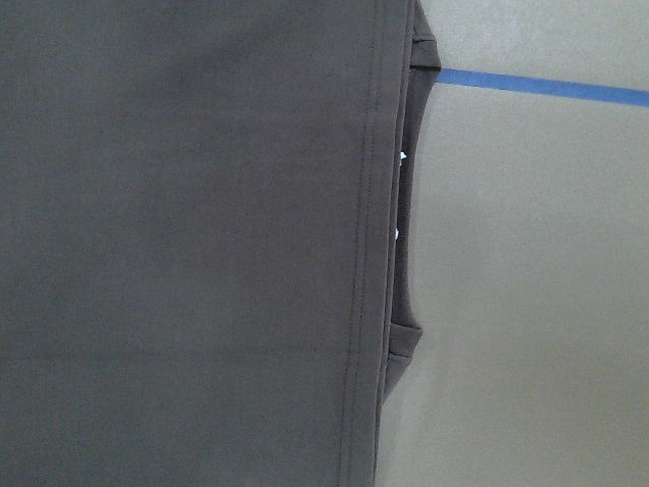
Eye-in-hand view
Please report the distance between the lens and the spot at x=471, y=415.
Around 29.2 centimeters.
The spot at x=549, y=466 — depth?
Around 28.7 centimeters.
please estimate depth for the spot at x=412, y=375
Around 29.6 centimeters.
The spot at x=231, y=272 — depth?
Around 30.1 centimeters.
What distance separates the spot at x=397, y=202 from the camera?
Around 30.2 centimeters.
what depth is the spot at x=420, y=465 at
Around 29.2 centimeters.
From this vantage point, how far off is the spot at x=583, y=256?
Around 29.4 centimeters.
